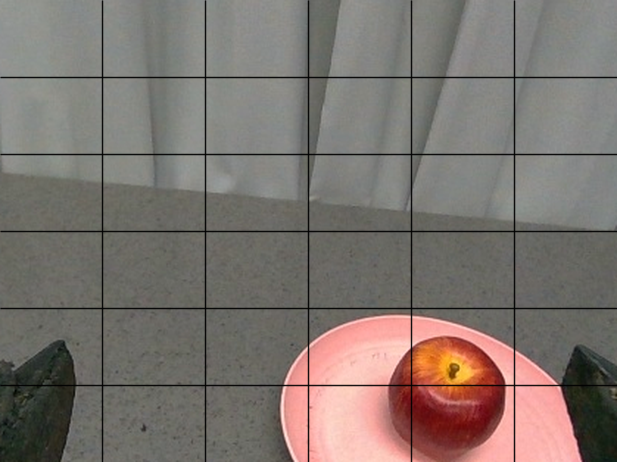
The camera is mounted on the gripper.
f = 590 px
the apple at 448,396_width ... 82 mm.
